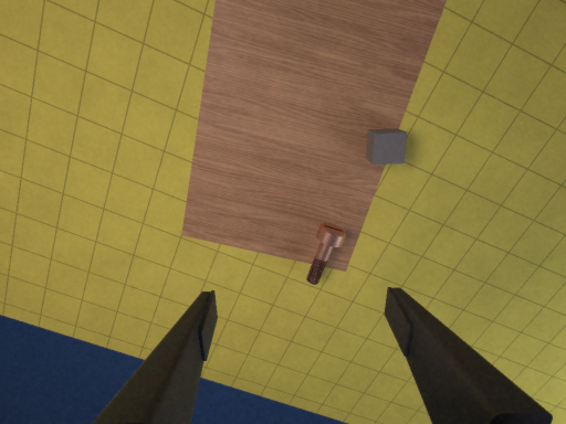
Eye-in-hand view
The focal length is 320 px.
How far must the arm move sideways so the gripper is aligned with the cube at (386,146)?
From here, 4.7 inches to the right.
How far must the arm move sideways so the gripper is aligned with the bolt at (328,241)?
From here, 2.2 inches to the right.
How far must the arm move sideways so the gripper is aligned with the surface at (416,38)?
From here, 6.0 inches to the right.
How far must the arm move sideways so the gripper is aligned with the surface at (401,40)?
From here, 5.3 inches to the right.
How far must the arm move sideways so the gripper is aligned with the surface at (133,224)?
From here, 8.7 inches to the left.
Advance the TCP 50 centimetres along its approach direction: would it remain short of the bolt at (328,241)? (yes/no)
no
